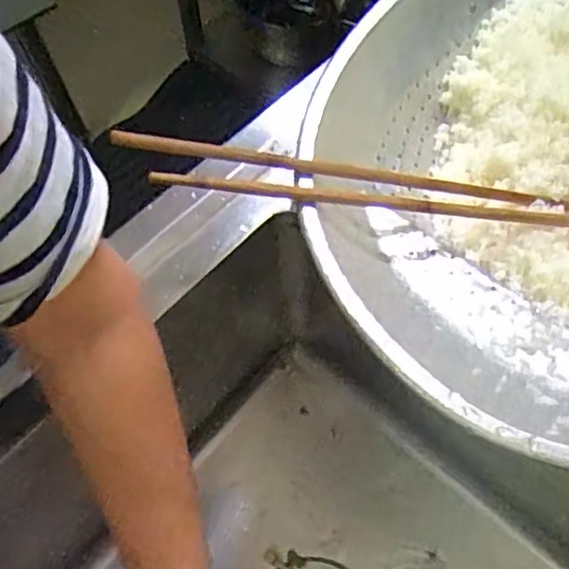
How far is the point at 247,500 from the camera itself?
0.644 metres

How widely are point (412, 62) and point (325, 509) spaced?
425 millimetres

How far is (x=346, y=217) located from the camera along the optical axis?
45.5 cm

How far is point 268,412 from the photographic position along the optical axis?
2.197ft

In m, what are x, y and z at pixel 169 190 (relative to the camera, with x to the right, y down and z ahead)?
(-0.083, -0.071, 0.487)

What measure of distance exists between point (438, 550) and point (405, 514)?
44 millimetres

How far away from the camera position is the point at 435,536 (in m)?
0.617

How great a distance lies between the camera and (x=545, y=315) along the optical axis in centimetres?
44.2

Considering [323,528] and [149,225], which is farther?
[323,528]

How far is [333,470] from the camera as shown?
0.646 meters

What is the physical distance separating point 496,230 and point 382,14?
0.642ft

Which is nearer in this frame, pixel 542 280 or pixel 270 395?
pixel 542 280

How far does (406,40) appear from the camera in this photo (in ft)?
1.766

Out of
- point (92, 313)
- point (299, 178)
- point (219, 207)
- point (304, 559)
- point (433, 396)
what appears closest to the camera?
point (92, 313)

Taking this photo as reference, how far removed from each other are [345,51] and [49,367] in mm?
322

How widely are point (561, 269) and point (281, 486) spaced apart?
1.145ft

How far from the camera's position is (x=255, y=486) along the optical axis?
648 millimetres

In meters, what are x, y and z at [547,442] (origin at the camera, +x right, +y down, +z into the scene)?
(0.150, 0.089, 0.360)

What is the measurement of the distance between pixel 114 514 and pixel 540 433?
250 mm

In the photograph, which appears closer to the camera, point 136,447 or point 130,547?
point 136,447

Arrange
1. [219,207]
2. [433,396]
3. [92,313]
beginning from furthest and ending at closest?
[219,207] > [433,396] > [92,313]

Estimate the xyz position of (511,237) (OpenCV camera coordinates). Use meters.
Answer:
(0.170, -0.036, 0.469)

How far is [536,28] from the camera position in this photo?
0.571 metres
